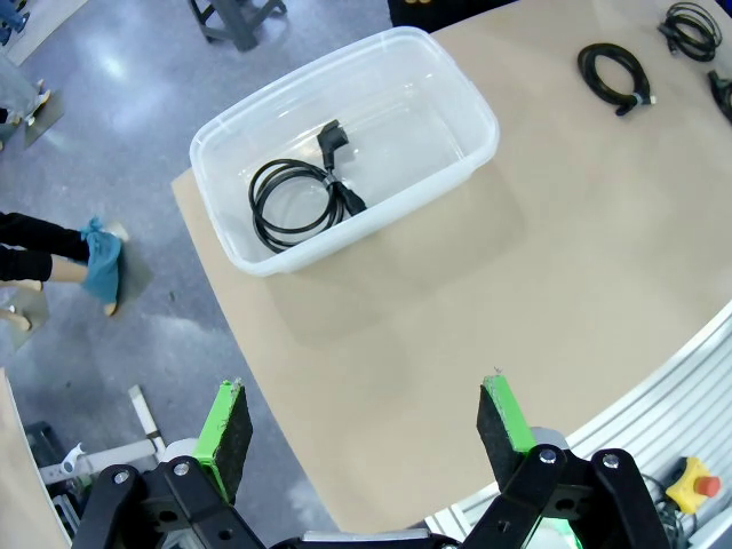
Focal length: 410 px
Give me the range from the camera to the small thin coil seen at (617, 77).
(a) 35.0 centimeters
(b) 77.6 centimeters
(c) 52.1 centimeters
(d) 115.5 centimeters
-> (c) 52.1 centimeters
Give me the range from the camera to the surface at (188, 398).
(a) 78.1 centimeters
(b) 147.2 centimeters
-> (b) 147.2 centimeters
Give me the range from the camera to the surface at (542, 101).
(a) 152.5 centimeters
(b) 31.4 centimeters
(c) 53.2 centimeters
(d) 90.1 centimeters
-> (c) 53.2 centimeters
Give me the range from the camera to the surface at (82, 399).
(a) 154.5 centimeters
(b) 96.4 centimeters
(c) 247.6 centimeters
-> (a) 154.5 centimeters
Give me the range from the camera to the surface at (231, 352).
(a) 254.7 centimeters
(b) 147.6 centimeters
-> (b) 147.6 centimeters
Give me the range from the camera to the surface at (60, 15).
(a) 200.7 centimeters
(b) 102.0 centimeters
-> (a) 200.7 centimeters
